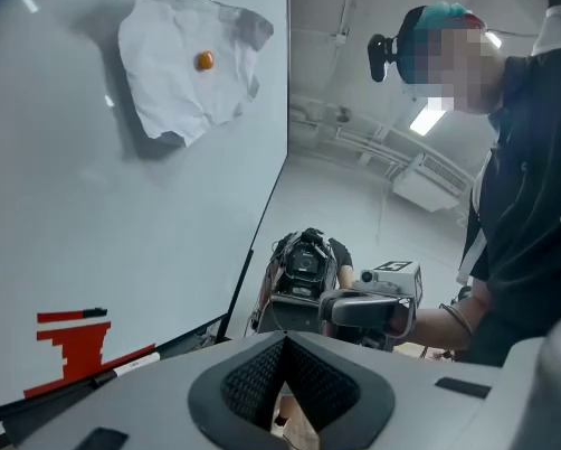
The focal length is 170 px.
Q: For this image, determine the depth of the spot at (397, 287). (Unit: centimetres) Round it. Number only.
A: 19
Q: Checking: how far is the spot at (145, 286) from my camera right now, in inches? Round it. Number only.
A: 8
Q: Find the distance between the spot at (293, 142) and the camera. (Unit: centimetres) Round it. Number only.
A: 272
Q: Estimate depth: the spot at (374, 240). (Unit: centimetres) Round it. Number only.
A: 232
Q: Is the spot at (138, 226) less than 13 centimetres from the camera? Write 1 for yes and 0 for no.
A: 0
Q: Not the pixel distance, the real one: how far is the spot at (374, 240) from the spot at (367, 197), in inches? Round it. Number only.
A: 28
